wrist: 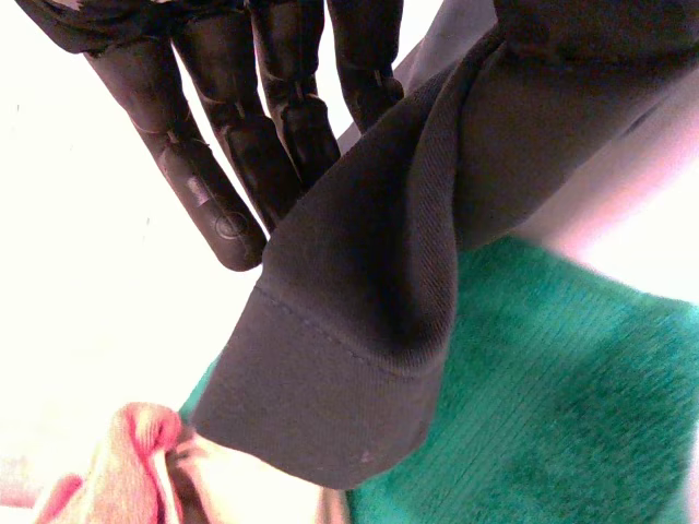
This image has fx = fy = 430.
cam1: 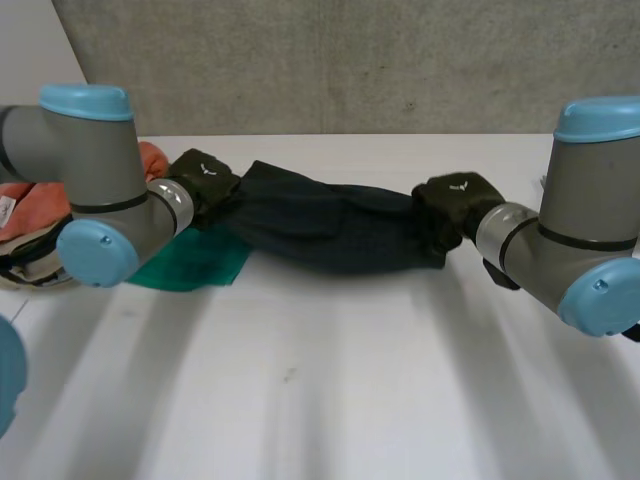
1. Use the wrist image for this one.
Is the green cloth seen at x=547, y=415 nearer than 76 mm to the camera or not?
Nope.
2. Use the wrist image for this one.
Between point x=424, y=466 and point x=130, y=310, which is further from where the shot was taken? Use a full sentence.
From the camera's viewpoint, the farther of point x=130, y=310 and point x=424, y=466 is point x=130, y=310.
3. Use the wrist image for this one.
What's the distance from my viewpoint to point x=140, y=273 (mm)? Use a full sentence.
The distance from the camera to point x=140, y=273 is 519 mm.
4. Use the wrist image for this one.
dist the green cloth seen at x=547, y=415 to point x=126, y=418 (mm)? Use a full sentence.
Measured point to point, the green cloth seen at x=547, y=415 and point x=126, y=418 are 289 mm apart.
